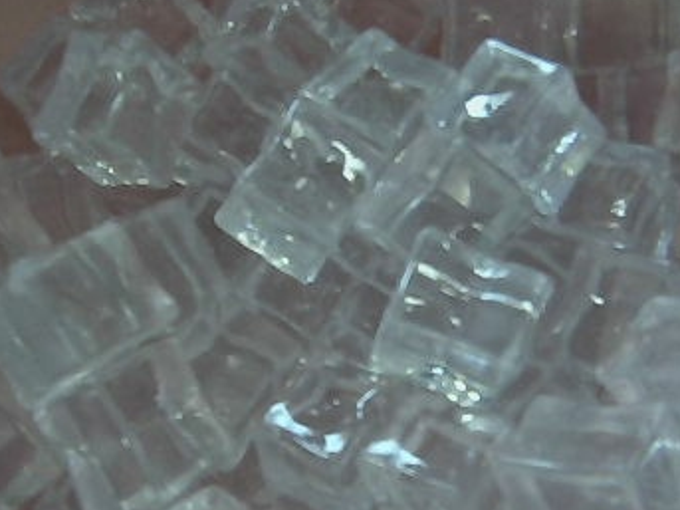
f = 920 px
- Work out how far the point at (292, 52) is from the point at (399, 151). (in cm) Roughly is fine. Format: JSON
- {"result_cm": 3}
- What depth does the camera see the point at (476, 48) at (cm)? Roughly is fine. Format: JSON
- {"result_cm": 19}
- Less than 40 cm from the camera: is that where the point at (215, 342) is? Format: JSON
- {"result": true}
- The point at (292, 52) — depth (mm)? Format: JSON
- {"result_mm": 191}
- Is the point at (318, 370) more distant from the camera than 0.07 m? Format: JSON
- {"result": true}
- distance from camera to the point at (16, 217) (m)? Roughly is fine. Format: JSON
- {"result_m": 0.17}
